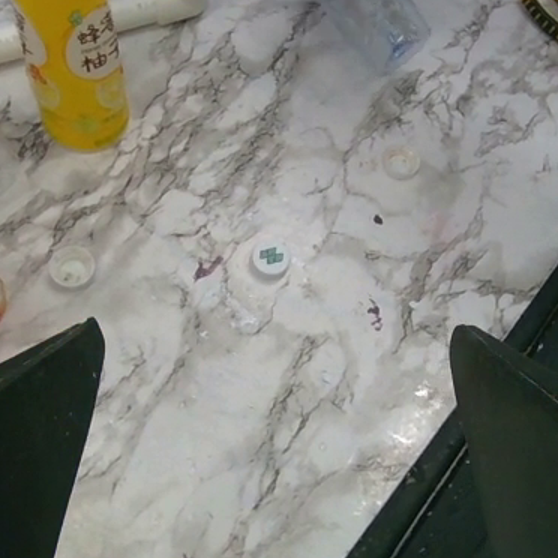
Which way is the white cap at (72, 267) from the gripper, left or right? left
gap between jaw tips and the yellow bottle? approx. 28.4 centimetres
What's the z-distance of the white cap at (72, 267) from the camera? approx. 42.5 centimetres
